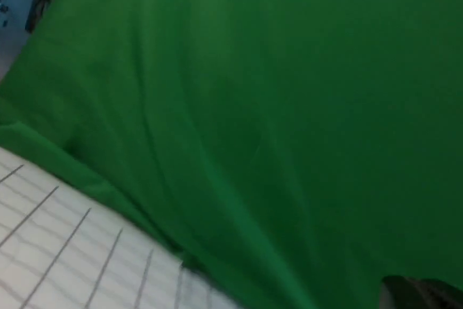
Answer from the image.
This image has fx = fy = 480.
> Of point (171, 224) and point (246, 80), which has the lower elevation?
point (171, 224)
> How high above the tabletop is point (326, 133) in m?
0.251 meters
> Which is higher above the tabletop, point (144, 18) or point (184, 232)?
point (144, 18)
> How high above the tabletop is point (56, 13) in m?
0.168 meters
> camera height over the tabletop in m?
0.246 meters
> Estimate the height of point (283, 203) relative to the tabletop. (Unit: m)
0.139 meters
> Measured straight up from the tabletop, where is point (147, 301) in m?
0.000 meters
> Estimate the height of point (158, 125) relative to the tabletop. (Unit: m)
0.127 meters
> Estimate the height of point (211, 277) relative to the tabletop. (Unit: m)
0.000 meters
